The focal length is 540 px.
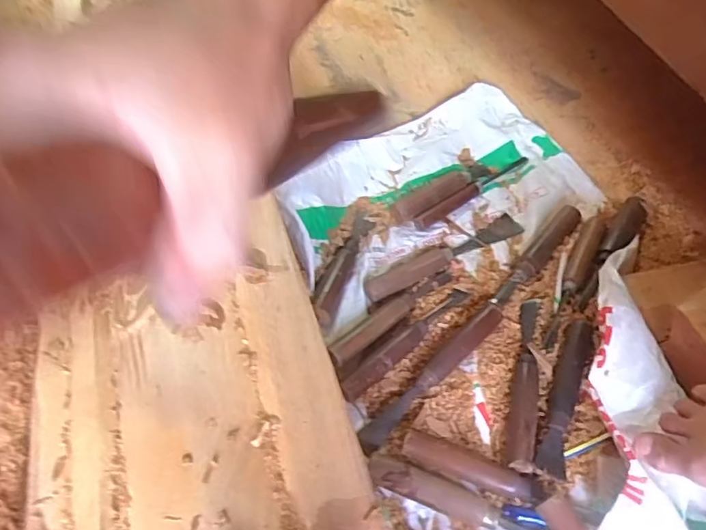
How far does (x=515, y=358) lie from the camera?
2.016 feet

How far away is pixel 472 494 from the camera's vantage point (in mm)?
510

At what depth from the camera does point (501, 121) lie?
849 mm

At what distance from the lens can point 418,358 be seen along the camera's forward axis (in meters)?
0.623

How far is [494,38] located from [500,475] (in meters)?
0.825

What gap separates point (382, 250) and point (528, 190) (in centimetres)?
23.6

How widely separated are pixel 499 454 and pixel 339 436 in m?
0.209

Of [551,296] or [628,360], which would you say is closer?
[628,360]

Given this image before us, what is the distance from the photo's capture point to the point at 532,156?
32.25 inches

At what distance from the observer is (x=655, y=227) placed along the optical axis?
702mm

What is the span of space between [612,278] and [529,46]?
0.615 m

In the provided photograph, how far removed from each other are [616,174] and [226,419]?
66.6cm

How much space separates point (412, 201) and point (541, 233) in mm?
178

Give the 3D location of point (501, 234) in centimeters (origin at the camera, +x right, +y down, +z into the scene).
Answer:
(20.3, -4.1, 73.6)

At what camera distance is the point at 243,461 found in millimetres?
395

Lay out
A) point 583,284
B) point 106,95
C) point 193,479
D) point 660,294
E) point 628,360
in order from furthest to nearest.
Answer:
point 583,284 > point 660,294 > point 628,360 > point 193,479 > point 106,95

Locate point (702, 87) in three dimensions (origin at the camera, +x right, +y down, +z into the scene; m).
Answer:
(0.437, -0.221, 0.673)

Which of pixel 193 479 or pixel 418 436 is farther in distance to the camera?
pixel 418 436

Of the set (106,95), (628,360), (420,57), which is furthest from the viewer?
(420,57)

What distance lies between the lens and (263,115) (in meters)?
0.160

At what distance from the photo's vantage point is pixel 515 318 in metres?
0.648

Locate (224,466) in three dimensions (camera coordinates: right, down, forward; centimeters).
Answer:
(-9.3, 14.5, 38.9)

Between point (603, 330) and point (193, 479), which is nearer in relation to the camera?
point (193, 479)
